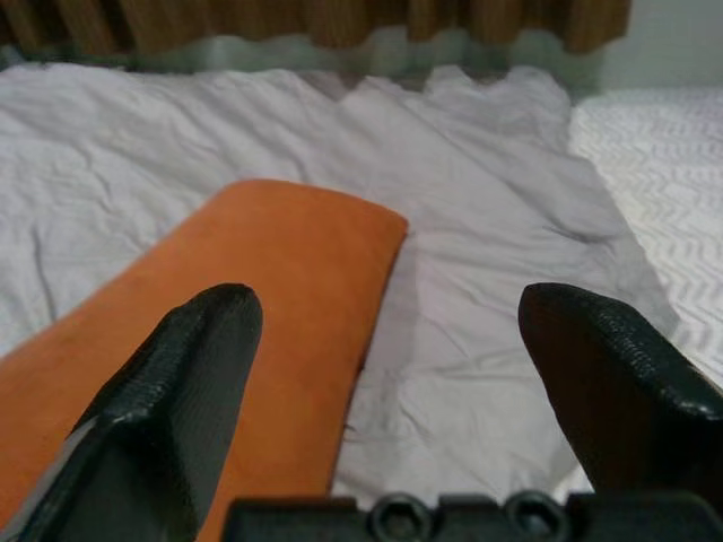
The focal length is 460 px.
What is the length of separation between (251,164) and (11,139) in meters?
0.463

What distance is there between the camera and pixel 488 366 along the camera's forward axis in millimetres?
382

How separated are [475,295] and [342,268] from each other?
154 millimetres

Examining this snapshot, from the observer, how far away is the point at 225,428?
7.9 centimetres

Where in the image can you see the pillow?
(260, 283)

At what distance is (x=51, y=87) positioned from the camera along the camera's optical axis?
37.90 inches

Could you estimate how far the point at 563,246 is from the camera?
52.2cm

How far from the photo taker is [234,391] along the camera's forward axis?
85 mm

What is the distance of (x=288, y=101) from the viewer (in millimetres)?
875

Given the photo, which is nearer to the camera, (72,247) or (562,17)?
(72,247)

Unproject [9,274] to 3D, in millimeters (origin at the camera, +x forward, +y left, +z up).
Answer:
(540, 419, -9)

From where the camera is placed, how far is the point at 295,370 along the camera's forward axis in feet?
0.943

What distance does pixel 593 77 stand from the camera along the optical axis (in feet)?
2.984

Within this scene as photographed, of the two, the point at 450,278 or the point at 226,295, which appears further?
the point at 450,278

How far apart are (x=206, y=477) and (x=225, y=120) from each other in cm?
84.8

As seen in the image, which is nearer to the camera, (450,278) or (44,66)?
(450,278)

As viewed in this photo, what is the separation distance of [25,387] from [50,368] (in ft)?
0.048

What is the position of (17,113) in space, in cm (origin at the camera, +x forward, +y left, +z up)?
(89.1, 67.5, 30.1)
